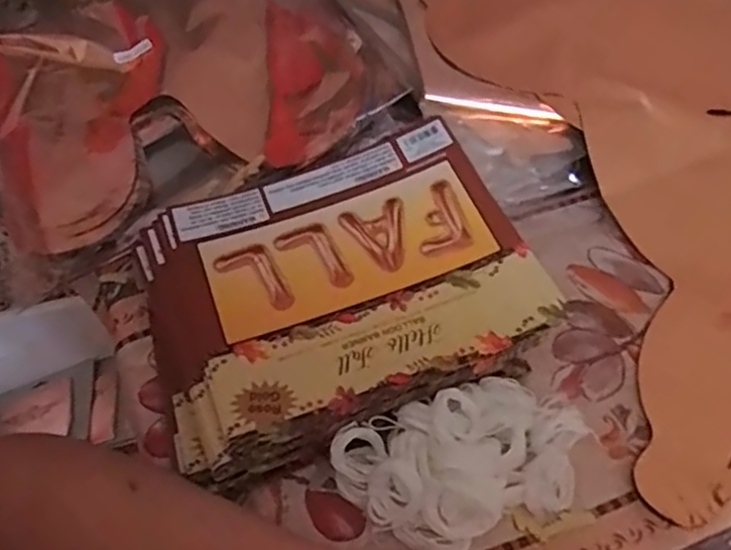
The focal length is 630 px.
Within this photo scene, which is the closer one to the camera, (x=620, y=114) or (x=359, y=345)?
(x=359, y=345)

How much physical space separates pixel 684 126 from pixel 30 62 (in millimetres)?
475

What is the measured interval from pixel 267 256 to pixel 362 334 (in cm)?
7.8

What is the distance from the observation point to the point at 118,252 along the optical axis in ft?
1.352

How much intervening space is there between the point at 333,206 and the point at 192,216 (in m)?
0.090

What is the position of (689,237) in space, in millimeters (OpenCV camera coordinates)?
(217, -25, 429)

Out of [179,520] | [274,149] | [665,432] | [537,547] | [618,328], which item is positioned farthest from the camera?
[274,149]

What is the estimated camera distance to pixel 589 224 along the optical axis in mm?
448

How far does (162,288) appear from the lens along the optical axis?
0.377 meters

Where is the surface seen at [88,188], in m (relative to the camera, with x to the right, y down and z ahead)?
(-0.186, -0.058, 0.415)

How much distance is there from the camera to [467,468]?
32.6cm

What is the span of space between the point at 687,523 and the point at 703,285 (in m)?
0.156

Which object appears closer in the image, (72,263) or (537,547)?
(537,547)

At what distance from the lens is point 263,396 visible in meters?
0.335

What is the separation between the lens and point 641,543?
33.5 cm

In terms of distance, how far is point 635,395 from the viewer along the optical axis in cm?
38.0

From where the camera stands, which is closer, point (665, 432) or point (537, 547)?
point (537, 547)

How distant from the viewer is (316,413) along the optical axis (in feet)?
1.088

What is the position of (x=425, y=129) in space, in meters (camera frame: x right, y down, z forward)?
(0.041, -0.098, 0.423)

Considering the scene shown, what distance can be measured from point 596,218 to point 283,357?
0.815ft

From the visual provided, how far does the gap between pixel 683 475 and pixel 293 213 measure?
26.8 centimetres

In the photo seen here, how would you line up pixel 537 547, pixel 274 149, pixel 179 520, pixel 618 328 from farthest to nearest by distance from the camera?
pixel 274 149 > pixel 618 328 > pixel 537 547 > pixel 179 520

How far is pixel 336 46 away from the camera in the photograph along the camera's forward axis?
18.27 inches
